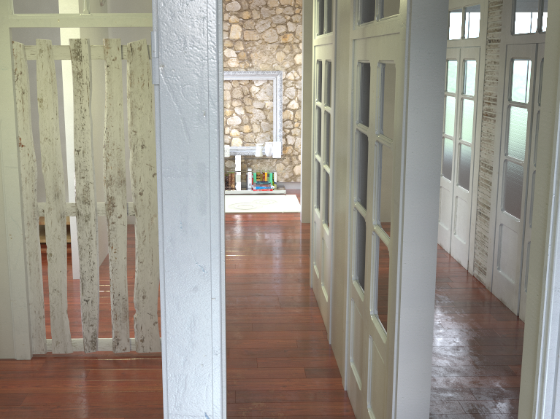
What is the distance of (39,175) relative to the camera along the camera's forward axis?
7586mm

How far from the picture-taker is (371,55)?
122 inches

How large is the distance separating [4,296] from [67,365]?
0.62 m

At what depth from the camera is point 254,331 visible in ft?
15.8

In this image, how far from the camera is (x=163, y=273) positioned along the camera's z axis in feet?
4.36

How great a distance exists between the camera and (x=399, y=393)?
8.98 ft

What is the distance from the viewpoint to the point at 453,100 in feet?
21.4

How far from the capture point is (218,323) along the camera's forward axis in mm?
1349

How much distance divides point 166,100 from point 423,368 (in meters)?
1.90

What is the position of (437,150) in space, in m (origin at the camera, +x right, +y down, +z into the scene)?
(0.60, -0.23, 2.51)

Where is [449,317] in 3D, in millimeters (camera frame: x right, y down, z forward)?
(1306, 830, 5143)

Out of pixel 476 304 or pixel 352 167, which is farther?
pixel 476 304

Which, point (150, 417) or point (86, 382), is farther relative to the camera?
point (86, 382)

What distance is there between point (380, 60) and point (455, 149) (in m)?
3.78

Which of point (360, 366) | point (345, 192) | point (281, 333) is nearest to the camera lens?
point (360, 366)

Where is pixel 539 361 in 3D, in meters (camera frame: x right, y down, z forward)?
(0.55, 0.32, 1.44)

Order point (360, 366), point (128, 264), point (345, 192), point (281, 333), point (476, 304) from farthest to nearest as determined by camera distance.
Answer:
point (128, 264), point (476, 304), point (281, 333), point (345, 192), point (360, 366)

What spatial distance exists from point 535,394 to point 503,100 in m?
4.25

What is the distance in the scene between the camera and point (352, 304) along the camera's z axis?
3793 millimetres

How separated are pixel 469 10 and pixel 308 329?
11.0ft

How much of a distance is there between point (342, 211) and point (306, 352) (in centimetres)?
110

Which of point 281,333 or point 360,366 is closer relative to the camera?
point 360,366

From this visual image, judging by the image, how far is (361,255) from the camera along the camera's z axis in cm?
386
